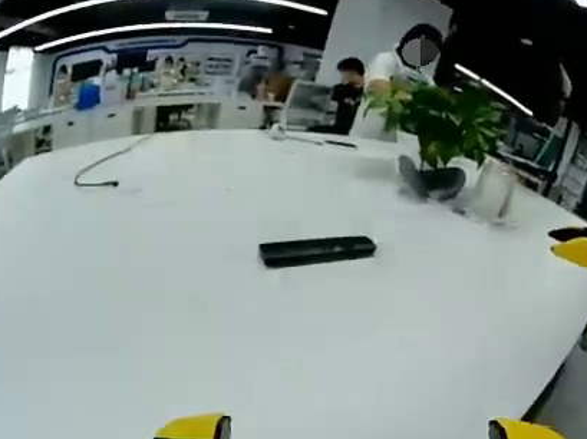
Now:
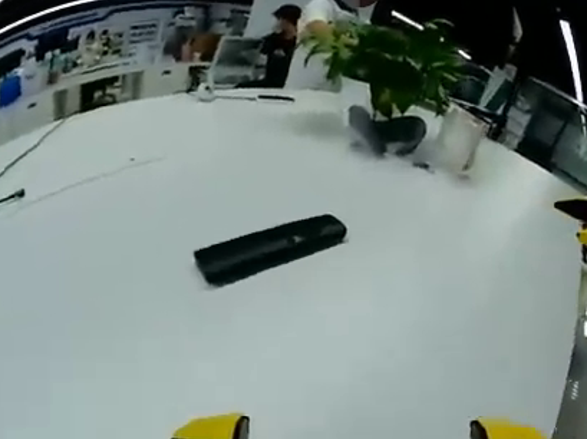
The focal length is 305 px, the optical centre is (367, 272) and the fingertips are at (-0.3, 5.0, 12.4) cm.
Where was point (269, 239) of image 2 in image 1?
[317, 245]
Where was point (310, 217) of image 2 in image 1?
[350, 236]
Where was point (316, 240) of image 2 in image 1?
[351, 251]
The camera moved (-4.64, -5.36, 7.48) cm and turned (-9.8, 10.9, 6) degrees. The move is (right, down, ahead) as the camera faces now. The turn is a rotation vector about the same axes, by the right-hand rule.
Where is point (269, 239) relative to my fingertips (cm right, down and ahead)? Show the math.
In image 1: (317, 245)
Lens distortion: small
With the camera's turn undone = (317, 245) rotated by (9.8, -10.9, -6) degrees = (246, 197)
Disparity in y = 197 − 239 = -42 px
Pixels from centre = 197 − 272 = -75 px
Depth = (focal length × move down − pixels from centre × move ahead) ÷ disparity = (305 × (-5.36) − (-75) × 7.48) ÷ (-42) = (-1634.8 − (-561)) ÷ (-42) = -1073.8 ÷ (-42) = 25.6 cm
Right of the camera ≈ -8.5 cm
Down from the camera ≈ -2.9 cm
Offset = (right, down, depth) − fingertips = (-8.5, -2.9, 25.6) − (-0.3, 5.0, 12.4) = (-8.2, -7.9, 13.2) cm
Between the fingers? no
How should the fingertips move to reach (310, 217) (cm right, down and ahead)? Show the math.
In image 1: (350, 236)
Lens distortion: small
With the camera's turn undone = (350, 236) rotated by (9.8, -10.9, -6) degrees = (282, 185)
Disparity in y = 185 − 217 = -32 px
Pixels from centre = 185 − 272 = -87 px
Depth = (focal length × move down − pixels from centre × move ahead) ÷ disparity = (305 × (-5.36) − (-87) × 7.48) ÷ (-32) = (-1634.8 − (-650.76)) ÷ (-32) = -984.04 ÷ (-32) = 30.8 cm
Right of the camera ≈ -5.8 cm
Down from the camera ≈ -5.7 cm
Offset = (right, down, depth) − fingertips = (-5.8, -5.7, 30.8) − (-0.3, 5.0, 12.4) = (-5.5, -10.7, 18.4) cm
Between the fingers? no
